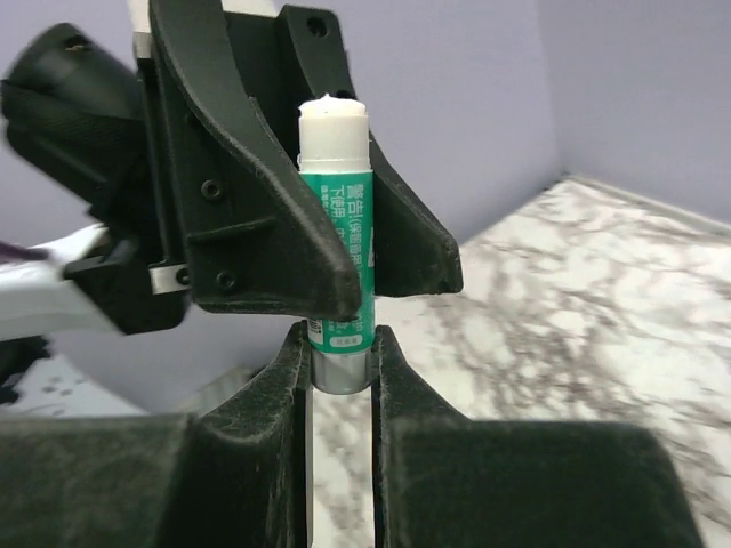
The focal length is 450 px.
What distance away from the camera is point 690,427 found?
1.548ft

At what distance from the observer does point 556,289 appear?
0.678 metres

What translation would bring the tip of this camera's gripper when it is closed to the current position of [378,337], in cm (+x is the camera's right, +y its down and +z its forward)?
(0.9, -0.2, -1.9)

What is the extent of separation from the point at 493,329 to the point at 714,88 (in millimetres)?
420

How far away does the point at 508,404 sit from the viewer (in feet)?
1.874

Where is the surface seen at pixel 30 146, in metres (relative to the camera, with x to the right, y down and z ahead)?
(-0.163, -0.063, 0.213)

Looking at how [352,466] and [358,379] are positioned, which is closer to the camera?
[358,379]

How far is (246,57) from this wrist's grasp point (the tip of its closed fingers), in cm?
10.5

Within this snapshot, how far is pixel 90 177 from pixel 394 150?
0.583m

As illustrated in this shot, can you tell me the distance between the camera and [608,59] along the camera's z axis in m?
0.674

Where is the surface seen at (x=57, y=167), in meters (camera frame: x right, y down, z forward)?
(-0.154, -0.055, 0.219)

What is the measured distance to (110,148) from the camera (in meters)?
0.206

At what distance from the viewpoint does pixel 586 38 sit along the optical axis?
2.251 feet

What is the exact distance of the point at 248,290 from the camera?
142 mm

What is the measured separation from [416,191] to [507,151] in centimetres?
20.1

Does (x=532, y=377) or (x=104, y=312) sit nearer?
(x=104, y=312)

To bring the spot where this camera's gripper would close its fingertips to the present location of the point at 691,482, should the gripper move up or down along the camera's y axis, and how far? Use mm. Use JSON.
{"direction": "down", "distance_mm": 183}

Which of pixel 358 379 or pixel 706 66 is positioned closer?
pixel 358 379

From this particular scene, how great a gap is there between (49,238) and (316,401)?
68.4cm

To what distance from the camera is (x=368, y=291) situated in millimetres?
118

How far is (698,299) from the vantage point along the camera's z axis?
57.8 cm

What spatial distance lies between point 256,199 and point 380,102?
0.634 metres

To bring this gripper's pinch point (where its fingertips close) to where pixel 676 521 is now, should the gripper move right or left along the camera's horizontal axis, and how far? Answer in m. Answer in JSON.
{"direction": "right", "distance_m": 0.026}

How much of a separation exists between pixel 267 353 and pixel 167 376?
17.7 centimetres

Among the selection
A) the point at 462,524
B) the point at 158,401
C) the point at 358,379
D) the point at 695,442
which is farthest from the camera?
the point at 158,401

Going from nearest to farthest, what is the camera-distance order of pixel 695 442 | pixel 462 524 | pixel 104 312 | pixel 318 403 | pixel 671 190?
pixel 462 524 < pixel 318 403 < pixel 104 312 < pixel 695 442 < pixel 671 190

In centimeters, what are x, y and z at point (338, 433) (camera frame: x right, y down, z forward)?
(-4.3, 22.2, 63.8)
